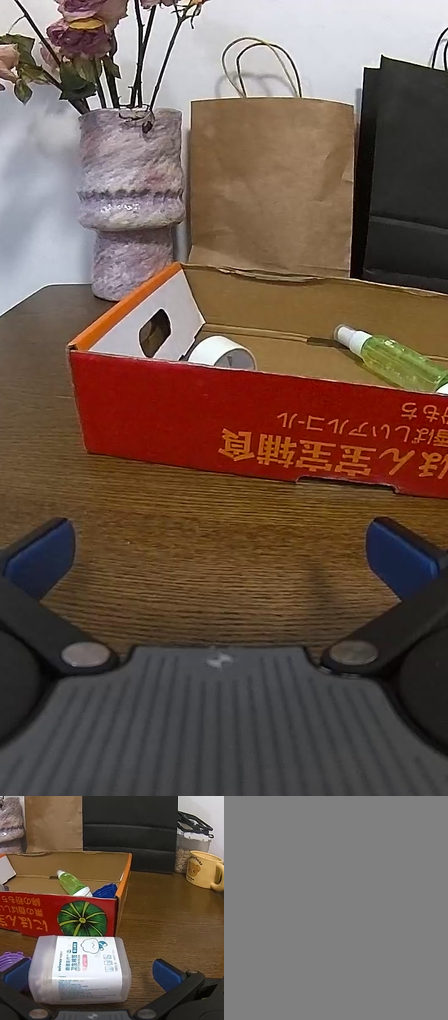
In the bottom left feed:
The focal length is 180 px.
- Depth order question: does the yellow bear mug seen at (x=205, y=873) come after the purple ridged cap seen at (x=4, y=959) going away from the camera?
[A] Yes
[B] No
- A
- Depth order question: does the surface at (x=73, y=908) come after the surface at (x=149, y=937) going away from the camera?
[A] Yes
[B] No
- B
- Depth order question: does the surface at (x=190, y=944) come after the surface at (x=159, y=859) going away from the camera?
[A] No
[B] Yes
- A
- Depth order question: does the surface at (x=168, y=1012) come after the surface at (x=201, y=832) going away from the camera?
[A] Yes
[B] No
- B
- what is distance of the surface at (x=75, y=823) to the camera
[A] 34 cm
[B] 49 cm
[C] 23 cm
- B
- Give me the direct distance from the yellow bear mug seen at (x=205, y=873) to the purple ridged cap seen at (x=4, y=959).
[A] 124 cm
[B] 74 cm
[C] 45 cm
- C
